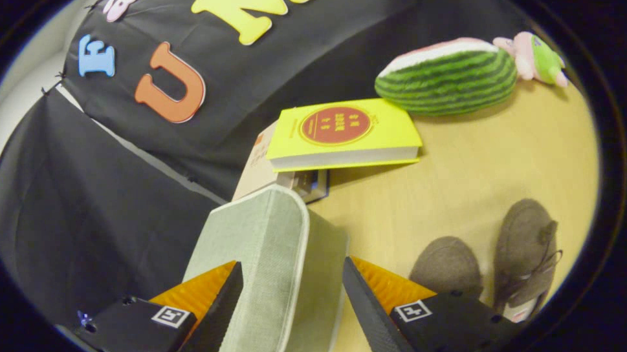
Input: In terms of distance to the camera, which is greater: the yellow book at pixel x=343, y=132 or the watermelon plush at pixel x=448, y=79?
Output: yellow book
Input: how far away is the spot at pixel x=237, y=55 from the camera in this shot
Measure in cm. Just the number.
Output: 50.5
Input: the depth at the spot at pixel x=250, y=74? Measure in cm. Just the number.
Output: 55.4
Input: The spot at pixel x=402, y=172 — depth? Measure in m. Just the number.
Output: 0.348
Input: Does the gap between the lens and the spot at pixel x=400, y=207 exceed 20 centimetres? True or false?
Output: True
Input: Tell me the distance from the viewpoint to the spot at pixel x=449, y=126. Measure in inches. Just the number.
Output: 12.7
